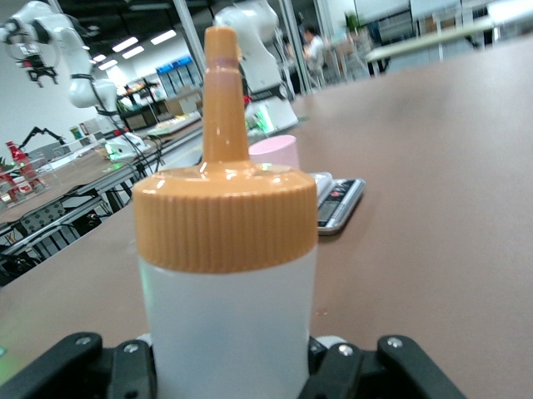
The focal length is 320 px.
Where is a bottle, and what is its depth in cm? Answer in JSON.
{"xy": [227, 274], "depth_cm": 7.4}
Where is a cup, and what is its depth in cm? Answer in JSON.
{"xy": [275, 150], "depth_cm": 46.6}
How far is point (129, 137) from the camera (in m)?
1.639
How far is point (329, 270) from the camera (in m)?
0.382
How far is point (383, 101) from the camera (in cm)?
104.3
